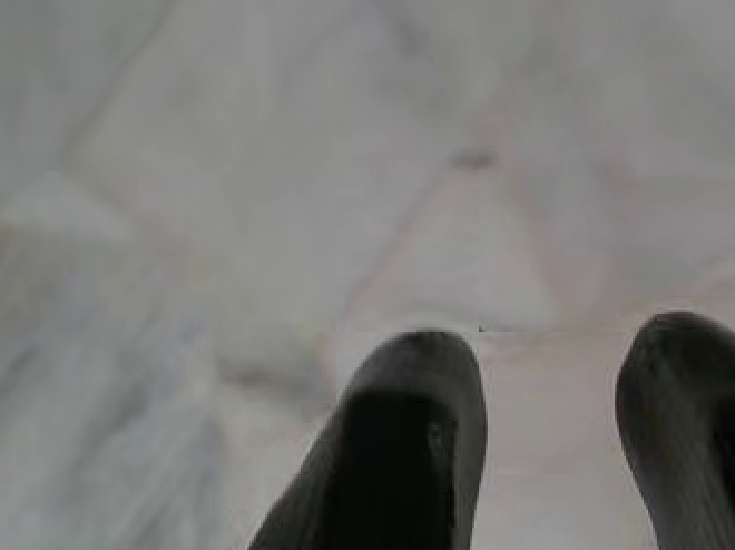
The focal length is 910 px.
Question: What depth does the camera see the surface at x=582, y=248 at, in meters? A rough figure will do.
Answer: Maybe 0.76 meters.

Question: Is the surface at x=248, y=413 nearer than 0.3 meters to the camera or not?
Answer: no

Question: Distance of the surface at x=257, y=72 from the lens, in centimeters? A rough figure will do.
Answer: 87 centimeters, roughly.

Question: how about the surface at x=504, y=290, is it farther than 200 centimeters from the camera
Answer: no

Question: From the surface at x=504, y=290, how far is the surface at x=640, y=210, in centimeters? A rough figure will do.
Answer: My estimate is 14 centimeters.

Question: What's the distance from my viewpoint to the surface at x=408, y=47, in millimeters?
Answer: The depth is 831 millimeters.

